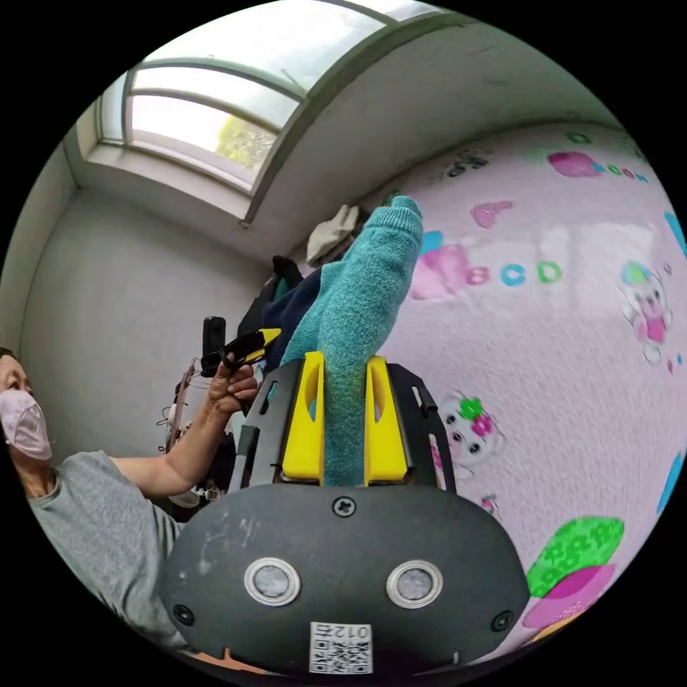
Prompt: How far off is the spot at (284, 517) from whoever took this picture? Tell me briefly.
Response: The camera sees the spot at (284, 517) at a depth of 1.6 in.

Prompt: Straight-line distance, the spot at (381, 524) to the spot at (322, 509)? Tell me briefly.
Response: The Euclidean distance from the spot at (381, 524) to the spot at (322, 509) measures 0.6 in.

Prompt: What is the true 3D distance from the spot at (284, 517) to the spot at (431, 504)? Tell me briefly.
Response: Taking depth into account, the spot at (284, 517) and the spot at (431, 504) are 1.6 in apart.

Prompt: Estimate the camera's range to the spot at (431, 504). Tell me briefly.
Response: The distance from the camera to the spot at (431, 504) is 1.7 in.

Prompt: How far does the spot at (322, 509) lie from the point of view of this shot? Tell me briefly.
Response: The z-distance from the camera to the spot at (322, 509) is 1.7 in.

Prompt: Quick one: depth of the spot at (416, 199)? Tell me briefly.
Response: The range from the camera to the spot at (416, 199) is 20.3 in.

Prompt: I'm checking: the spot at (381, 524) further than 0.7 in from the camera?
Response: Yes

